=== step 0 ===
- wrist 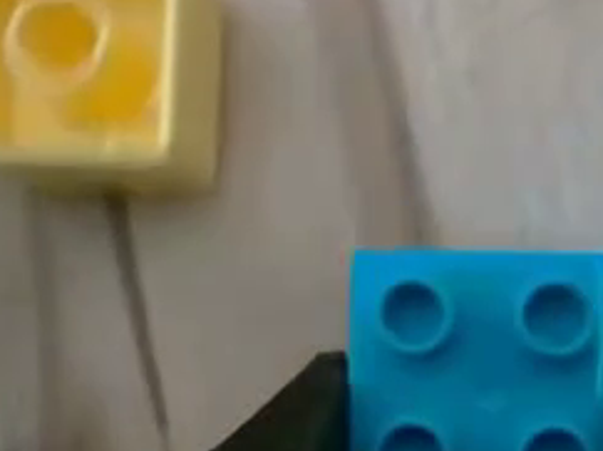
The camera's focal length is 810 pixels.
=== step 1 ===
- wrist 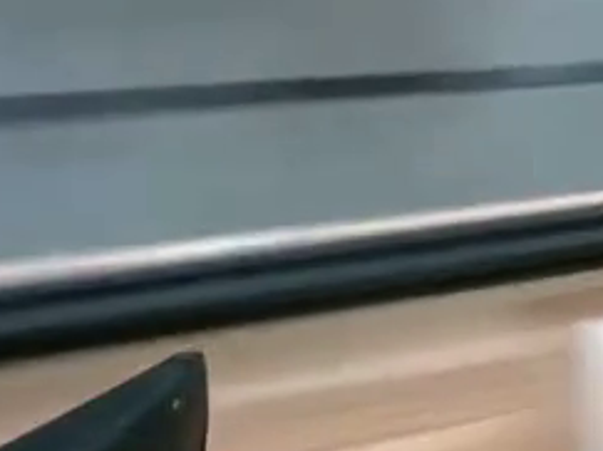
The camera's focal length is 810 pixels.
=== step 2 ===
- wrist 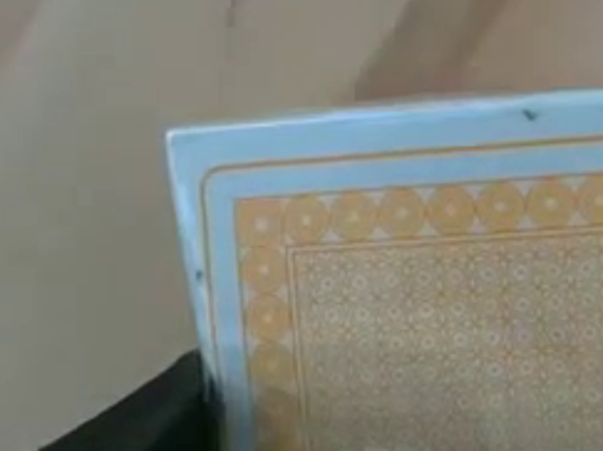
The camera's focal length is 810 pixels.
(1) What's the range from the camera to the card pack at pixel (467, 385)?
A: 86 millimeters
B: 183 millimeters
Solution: A
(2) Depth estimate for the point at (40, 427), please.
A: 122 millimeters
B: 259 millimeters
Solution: A
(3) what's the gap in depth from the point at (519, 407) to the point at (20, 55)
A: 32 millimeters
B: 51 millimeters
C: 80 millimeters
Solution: A
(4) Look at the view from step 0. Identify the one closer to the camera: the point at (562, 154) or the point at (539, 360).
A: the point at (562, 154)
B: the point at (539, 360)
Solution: B
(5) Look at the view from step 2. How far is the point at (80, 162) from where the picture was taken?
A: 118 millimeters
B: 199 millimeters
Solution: A
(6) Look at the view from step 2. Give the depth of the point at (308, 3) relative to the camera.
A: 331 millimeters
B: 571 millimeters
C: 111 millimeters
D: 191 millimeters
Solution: C
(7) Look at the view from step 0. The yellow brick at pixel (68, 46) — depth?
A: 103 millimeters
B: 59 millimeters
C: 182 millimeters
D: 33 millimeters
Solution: A
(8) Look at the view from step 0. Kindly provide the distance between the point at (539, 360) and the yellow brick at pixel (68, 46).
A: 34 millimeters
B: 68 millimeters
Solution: B
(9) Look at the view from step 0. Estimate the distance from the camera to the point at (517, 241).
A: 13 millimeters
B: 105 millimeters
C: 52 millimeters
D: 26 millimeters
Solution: B
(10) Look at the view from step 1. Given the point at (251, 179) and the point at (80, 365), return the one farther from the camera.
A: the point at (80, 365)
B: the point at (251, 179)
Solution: B
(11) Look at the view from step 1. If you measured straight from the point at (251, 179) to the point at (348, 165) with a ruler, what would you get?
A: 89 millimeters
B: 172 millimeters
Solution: B
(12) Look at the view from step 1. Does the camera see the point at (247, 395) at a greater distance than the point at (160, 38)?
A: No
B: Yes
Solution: A
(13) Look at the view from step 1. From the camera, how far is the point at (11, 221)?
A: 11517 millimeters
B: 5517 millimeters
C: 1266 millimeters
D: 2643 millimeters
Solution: C
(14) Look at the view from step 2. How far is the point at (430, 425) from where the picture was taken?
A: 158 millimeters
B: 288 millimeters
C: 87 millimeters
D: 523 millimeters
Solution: C
